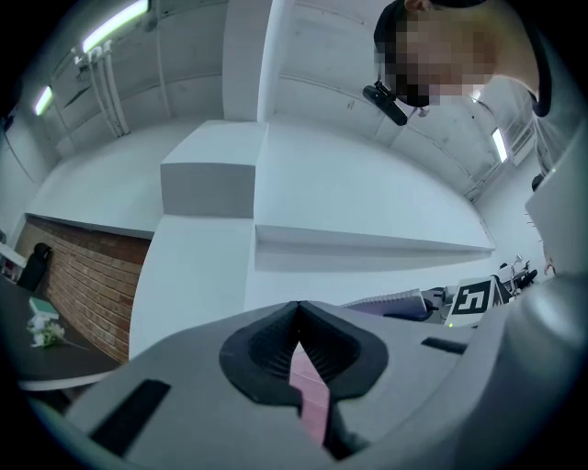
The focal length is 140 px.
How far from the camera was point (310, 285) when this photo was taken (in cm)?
61.7

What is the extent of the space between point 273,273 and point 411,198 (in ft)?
4.07

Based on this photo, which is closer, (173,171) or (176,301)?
(176,301)

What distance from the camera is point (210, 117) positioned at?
121.5cm

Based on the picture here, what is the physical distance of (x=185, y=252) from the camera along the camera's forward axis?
40.9 centimetres

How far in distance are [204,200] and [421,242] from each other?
1266 mm

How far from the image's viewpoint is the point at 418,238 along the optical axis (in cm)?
72.2

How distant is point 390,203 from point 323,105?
4.724 ft

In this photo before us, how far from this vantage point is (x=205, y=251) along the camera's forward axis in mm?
428

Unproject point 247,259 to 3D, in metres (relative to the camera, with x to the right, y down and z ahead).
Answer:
(-0.157, 0.090, 0.443)

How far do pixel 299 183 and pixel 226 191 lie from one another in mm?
396

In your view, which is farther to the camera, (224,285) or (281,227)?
(281,227)

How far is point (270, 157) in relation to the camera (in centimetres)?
82.4

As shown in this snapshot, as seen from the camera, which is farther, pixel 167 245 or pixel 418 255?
pixel 418 255

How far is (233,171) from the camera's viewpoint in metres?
0.46

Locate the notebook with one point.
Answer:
(395, 302)

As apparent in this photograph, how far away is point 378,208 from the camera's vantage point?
769mm

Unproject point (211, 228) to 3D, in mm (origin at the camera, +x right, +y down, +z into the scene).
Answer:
(-312, -16, 476)
